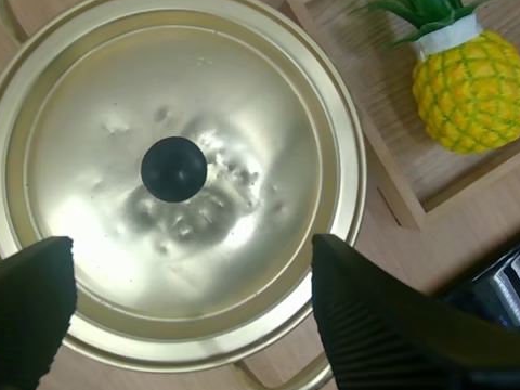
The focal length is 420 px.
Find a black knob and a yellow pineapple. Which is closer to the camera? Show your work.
Black knob: pixel (172, 167), depth ~ 16.9 cm
Yellow pineapple: pixel (473, 87), depth ~ 21.7 cm
Depths: 16.9 < 21.7
Closer to the camera: black knob
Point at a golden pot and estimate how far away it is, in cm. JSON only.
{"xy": [194, 282], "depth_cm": 18.6}
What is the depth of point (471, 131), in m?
0.23
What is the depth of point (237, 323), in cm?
18.6
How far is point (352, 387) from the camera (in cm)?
8.3
